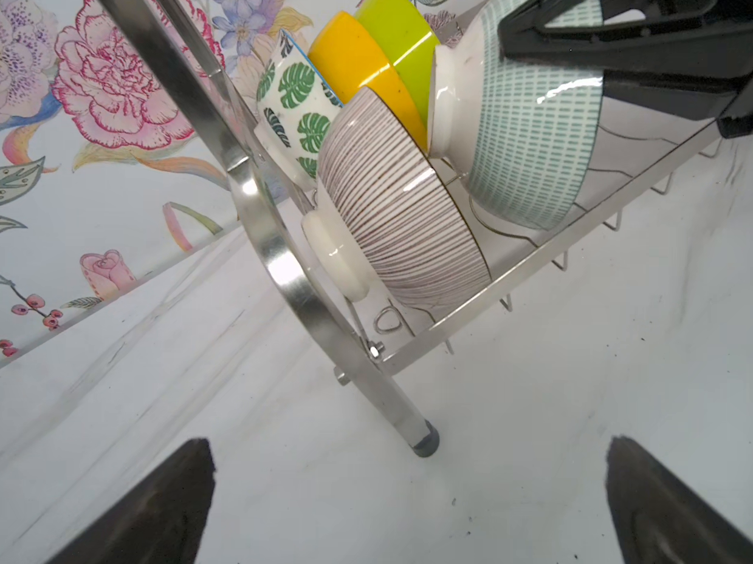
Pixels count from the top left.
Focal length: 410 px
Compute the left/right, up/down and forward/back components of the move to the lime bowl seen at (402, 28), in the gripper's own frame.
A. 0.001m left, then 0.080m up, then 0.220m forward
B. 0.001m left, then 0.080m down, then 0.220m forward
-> A
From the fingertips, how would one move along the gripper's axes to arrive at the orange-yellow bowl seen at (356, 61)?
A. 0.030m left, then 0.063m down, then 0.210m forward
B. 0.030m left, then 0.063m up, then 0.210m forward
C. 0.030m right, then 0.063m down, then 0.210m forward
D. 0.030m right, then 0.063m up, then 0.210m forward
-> B
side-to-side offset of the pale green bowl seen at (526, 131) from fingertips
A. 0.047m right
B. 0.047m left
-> A
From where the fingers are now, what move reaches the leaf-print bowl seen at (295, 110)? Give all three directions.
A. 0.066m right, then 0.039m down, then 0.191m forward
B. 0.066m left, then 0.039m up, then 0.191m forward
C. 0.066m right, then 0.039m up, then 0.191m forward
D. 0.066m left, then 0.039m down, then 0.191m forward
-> B
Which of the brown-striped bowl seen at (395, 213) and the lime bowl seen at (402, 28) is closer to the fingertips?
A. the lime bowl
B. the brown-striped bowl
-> B
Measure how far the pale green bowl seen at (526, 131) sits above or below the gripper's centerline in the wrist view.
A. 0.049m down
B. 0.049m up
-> B
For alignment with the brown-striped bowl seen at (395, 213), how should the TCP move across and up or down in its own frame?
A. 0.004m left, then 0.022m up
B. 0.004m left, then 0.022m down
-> A
